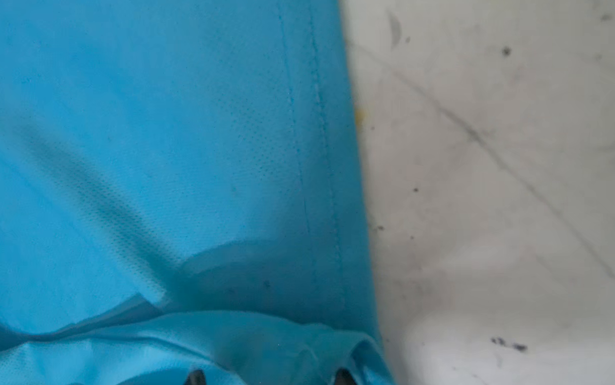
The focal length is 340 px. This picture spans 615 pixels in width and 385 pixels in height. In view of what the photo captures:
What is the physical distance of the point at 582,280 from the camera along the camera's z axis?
0.303 ft

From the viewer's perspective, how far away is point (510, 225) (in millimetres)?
94

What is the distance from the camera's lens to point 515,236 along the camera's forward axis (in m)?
0.09

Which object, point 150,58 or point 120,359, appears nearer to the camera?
point 150,58

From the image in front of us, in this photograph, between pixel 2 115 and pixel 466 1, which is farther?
pixel 2 115

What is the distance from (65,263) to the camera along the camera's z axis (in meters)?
0.14

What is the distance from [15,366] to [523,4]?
0.25 m

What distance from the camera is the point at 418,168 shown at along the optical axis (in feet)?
0.32

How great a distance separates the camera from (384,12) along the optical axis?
0.291 ft

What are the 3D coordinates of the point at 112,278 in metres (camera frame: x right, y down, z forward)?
(-0.083, 0.034, 0.135)

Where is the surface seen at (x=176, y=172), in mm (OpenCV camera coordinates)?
(-46, -6, 113)

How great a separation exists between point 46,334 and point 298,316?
0.14 meters

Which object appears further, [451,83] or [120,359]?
[120,359]

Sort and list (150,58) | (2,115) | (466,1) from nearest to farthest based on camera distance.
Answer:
(466,1) → (150,58) → (2,115)

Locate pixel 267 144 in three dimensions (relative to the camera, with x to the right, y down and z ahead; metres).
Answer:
(-0.013, -0.013, 0.103)

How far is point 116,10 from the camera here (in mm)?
103

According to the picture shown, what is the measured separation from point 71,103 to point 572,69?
5.92 inches

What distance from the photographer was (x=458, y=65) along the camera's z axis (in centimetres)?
8.7

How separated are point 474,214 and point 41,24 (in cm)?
15.5

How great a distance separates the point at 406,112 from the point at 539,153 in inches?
1.24

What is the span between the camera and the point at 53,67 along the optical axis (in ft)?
0.38

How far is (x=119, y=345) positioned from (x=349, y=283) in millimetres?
101

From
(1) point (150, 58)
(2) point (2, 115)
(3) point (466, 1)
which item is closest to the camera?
(3) point (466, 1)
